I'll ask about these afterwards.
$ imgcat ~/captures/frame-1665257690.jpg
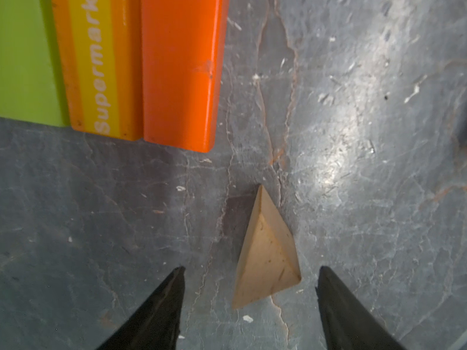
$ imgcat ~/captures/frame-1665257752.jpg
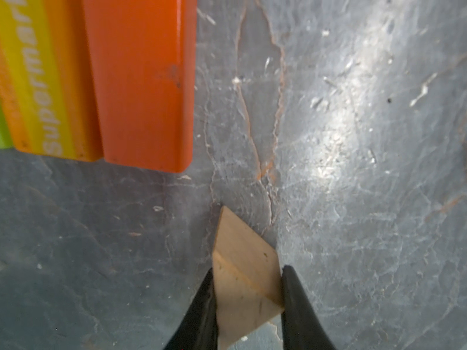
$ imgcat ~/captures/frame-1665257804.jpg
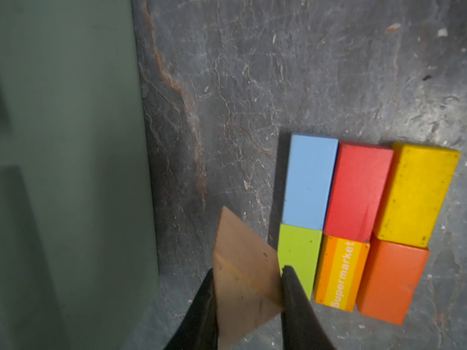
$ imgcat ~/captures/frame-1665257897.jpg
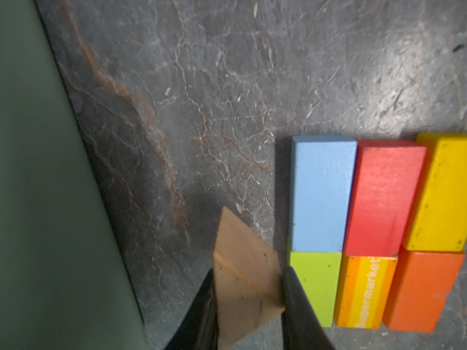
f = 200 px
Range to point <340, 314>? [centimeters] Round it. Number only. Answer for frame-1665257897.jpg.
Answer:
13
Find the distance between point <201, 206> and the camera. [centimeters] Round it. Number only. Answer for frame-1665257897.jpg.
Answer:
13
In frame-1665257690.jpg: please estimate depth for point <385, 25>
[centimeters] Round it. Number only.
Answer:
7
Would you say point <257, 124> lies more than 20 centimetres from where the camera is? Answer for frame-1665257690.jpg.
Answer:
No.
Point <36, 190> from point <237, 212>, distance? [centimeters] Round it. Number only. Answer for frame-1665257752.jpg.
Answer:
10
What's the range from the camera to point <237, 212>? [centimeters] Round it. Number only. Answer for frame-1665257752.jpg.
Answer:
10
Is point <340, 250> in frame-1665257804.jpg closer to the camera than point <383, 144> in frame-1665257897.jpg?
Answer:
No.
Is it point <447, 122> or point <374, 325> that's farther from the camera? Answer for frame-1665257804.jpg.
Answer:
point <374, 325>
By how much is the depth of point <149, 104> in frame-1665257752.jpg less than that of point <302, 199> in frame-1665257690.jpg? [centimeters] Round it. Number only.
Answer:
4
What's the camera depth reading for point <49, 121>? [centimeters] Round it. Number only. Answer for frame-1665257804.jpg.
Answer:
9
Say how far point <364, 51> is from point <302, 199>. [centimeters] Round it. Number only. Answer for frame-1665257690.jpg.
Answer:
7
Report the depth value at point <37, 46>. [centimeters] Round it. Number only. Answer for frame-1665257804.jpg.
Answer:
9
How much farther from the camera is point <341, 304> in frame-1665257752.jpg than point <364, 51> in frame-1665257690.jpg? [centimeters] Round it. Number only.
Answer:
4
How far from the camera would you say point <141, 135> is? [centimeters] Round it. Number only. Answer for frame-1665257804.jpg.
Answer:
16
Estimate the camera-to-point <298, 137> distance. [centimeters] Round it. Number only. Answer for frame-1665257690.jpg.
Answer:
9
